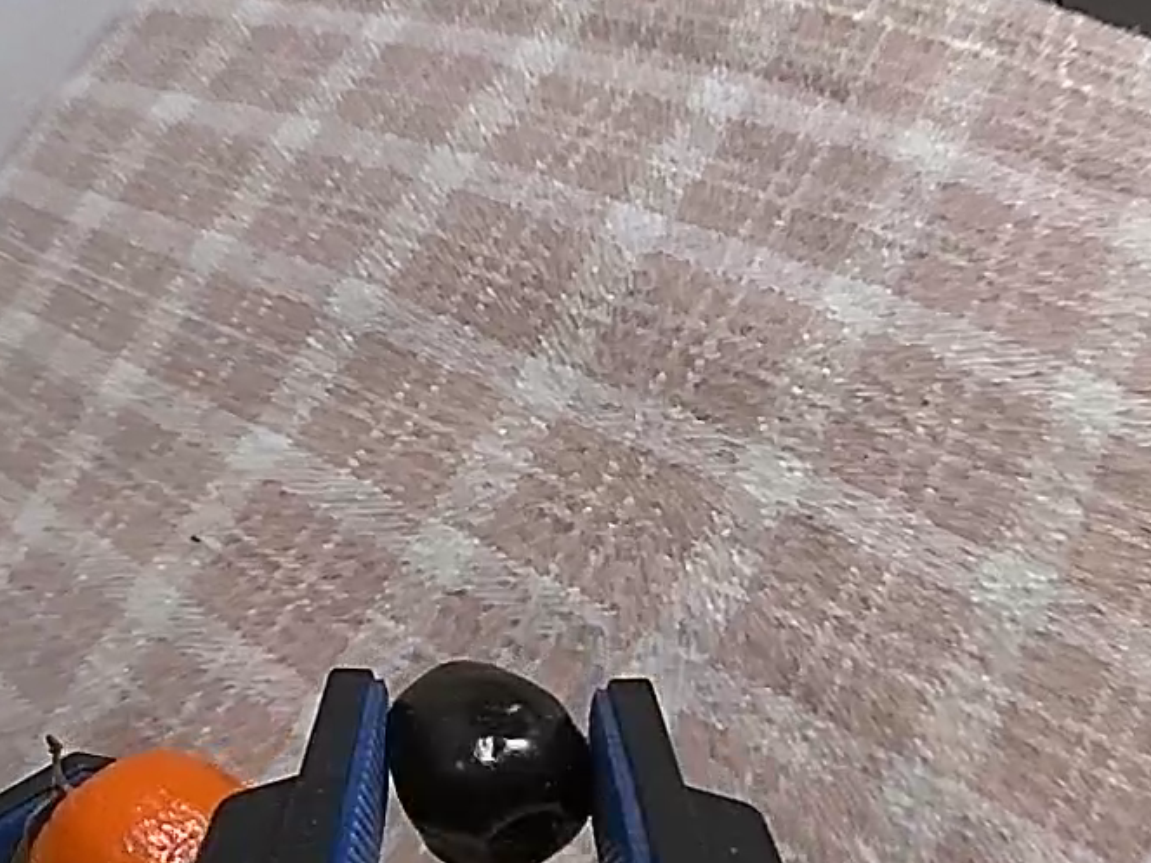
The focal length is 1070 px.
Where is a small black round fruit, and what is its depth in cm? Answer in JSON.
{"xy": [492, 770], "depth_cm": 11.4}
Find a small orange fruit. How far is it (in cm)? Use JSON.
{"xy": [125, 825], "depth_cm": 13.8}
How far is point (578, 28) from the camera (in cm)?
24.7
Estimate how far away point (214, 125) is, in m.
0.277
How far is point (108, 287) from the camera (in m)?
0.264
